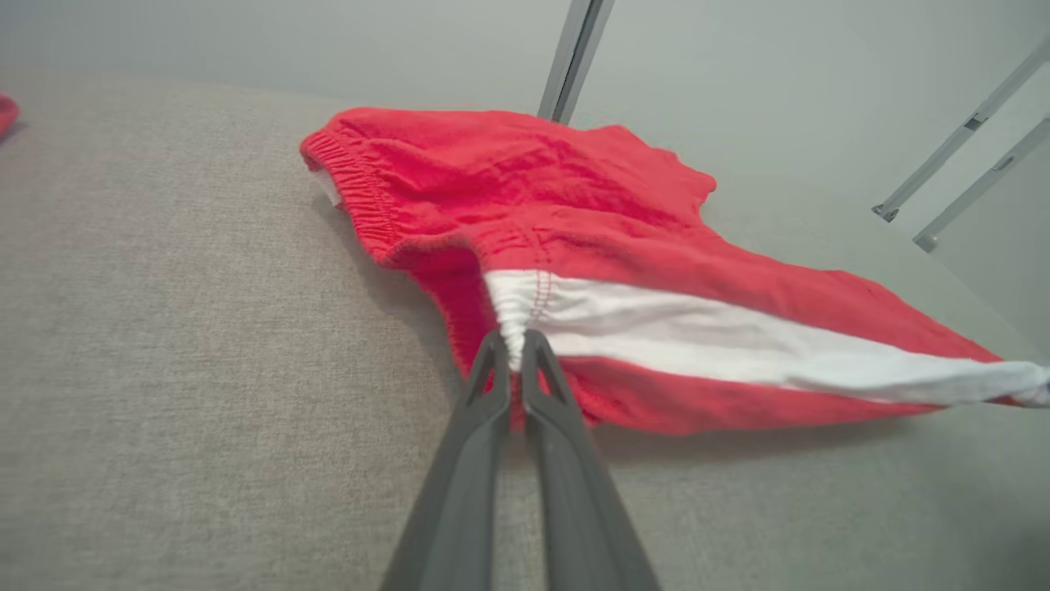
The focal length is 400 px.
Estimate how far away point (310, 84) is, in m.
0.555
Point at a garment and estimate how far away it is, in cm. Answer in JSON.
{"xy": [745, 351], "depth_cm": 13.9}
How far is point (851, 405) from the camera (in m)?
0.151
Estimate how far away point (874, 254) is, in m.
0.407
